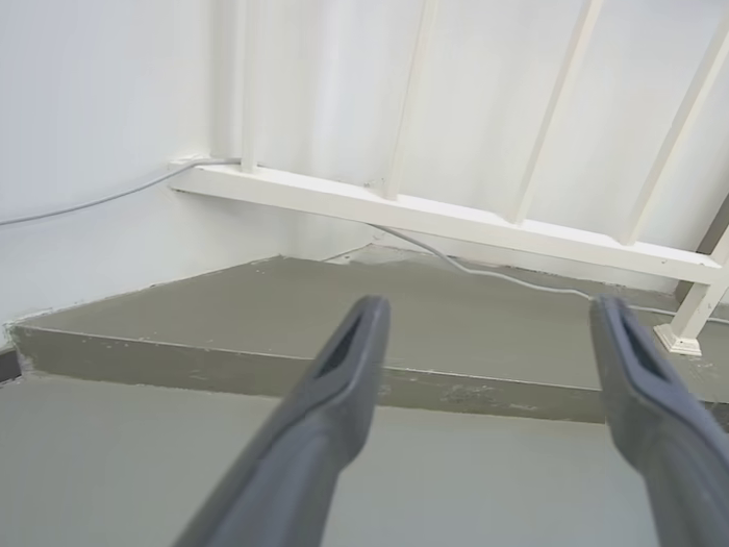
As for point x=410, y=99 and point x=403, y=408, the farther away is point x=403, y=408.
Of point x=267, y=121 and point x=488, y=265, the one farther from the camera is point x=488, y=265.
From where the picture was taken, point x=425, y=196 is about 38.4 inches away.
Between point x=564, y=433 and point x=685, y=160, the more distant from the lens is point x=685, y=160.
